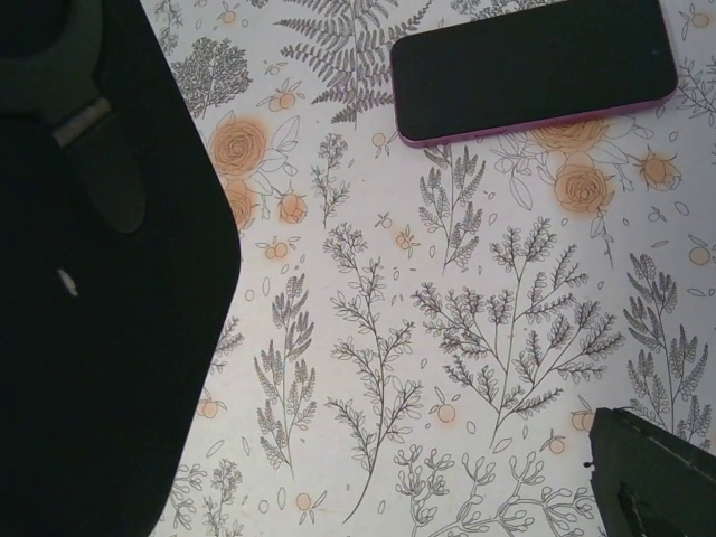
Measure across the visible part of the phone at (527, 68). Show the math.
Physical size ≈ 14.7 cm
Endpoints: (394, 94), (669, 42)
Size in the image = √((669 - 394)² + (94 - 42)²) = 280 px
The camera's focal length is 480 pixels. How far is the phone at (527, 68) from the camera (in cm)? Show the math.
Distance = focal length · physical size / size in the image = 480 · 14.7 / 280 = 25.2 cm
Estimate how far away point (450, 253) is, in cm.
26.3
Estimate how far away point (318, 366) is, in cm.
26.7
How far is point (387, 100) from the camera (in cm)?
28.9
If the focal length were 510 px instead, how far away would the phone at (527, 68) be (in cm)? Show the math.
Distance = focal length · physical size / size in the image = 510 · 14.7 / 280 = 26.8 cm
